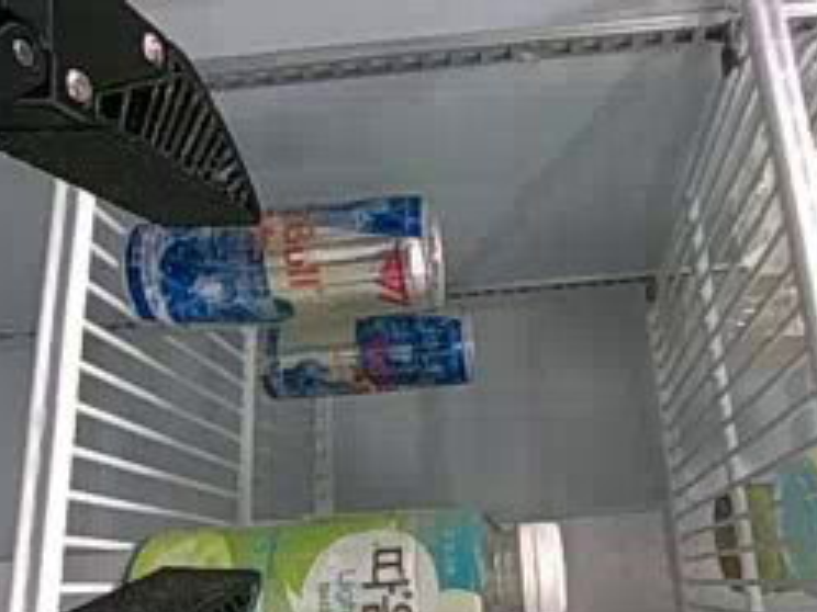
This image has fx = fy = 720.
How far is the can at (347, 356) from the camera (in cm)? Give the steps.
Actual size ≈ 12.9 cm
Edges: (266, 363), (473, 347)
Size in the image = √((473 − 266)² + (363 − 347)²) = 208 px
Depth = focal length × actual size / size in the image = 720 × 12.9 / 208 = 44.7 cm
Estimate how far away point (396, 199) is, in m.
0.310
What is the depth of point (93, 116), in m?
0.129
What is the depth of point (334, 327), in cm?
44.6
